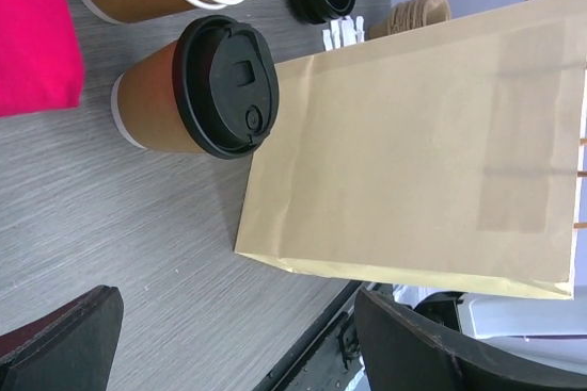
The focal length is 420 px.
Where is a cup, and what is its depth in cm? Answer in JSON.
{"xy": [201, 96], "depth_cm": 24.1}
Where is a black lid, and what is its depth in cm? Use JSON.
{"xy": [222, 72], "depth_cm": 24.5}
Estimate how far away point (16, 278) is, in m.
0.260
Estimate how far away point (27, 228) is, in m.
0.264
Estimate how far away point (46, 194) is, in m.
0.272
